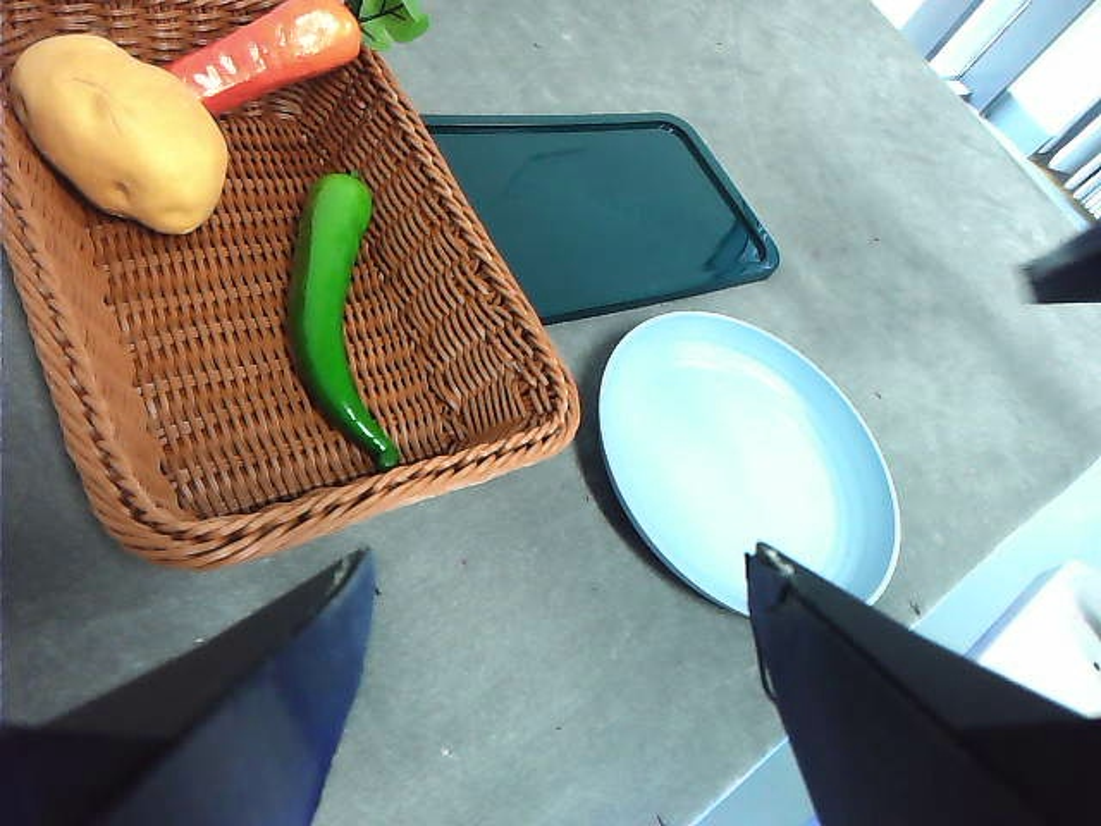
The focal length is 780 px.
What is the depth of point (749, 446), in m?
0.470
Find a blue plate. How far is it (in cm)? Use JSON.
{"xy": [749, 451], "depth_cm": 46.8}
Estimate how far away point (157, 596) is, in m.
0.298
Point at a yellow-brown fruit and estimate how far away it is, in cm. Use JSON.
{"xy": [119, 131], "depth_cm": 32.0}
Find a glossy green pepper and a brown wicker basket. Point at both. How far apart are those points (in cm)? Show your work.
Glossy green pepper: pixel (324, 308), depth ≈ 35.6 cm
Brown wicker basket: pixel (501, 284), depth ≈ 37.3 cm
Offset in the image plane ≈ 8.0 cm
Depth offset = 37.3 − 35.6 = 1.7 cm
Total distance = √(offset in the image plane² + depth offset²) = √(8.0² + 1.7²) = 8.2 cm
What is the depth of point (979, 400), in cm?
61.1
